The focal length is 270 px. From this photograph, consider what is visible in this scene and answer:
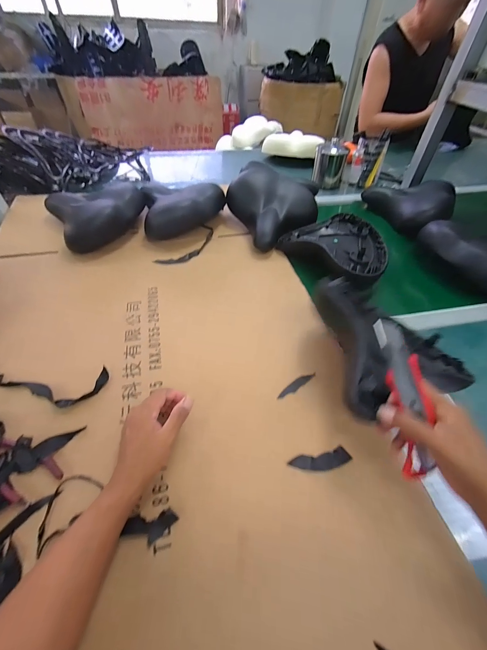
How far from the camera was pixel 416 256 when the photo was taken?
27.50 inches

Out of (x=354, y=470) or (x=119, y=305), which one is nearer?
(x=354, y=470)

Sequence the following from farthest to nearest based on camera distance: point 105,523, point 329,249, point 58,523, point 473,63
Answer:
1. point 473,63
2. point 329,249
3. point 58,523
4. point 105,523

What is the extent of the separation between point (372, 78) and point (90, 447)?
5.788ft

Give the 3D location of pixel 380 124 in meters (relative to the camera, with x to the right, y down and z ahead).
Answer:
(0.574, -0.838, 1.148)

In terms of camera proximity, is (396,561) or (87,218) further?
(87,218)

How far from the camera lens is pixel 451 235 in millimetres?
623

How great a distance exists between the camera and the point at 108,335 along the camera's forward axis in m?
0.48

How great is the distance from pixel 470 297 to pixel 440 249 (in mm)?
131

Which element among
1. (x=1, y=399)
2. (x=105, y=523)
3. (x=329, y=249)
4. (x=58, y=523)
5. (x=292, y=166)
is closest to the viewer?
(x=105, y=523)

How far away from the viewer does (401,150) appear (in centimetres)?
117.2

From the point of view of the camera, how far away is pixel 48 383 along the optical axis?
1.348ft

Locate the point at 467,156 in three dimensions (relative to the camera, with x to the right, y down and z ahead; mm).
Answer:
(1103, -825, 1349)

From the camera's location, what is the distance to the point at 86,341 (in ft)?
1.52

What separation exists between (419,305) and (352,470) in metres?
0.54

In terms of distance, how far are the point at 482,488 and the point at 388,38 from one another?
6.113 ft

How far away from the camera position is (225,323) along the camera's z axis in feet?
1.69

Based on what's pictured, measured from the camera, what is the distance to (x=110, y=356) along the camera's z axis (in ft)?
1.49

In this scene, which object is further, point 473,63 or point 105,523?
point 473,63

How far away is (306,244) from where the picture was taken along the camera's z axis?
2.077 ft

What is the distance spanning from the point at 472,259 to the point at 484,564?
0.56m

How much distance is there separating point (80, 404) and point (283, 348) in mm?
326

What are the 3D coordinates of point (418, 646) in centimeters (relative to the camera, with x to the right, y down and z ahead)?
(17.8, 32.7, 28.0)
